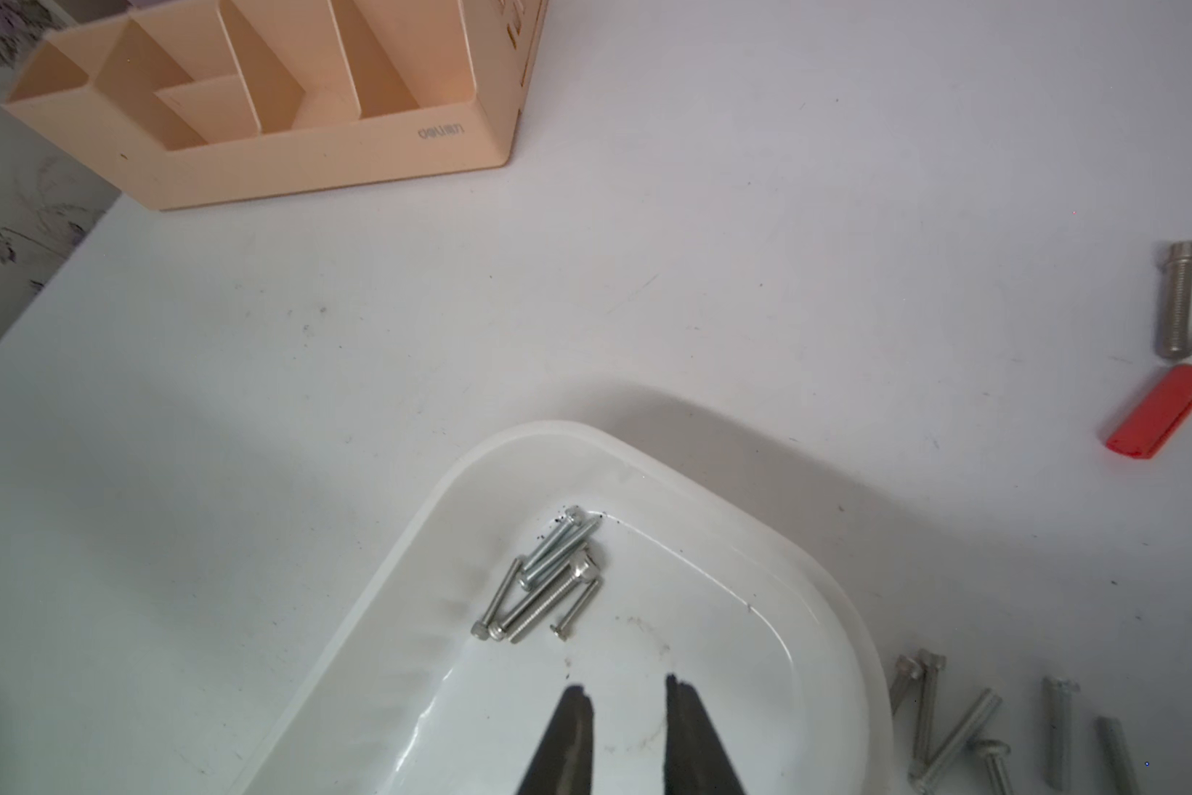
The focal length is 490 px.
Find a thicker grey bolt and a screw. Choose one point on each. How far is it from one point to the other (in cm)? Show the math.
Thicker grey bolt: pixel (1058, 691), depth ≈ 16.9 cm
Screw: pixel (990, 700), depth ≈ 17.3 cm
Offset in the image plane ≈ 2.1 cm
Depth offset = 17.3 − 16.9 = 0.4 cm
Distance = √(offset in the image plane² + depth offset²) = √(2.1² + 0.4²) = 2.1 cm
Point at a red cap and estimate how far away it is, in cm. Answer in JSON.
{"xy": [1150, 424], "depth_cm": 18.7}
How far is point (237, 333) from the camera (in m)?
0.331
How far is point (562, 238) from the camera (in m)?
0.295
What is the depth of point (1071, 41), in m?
0.267
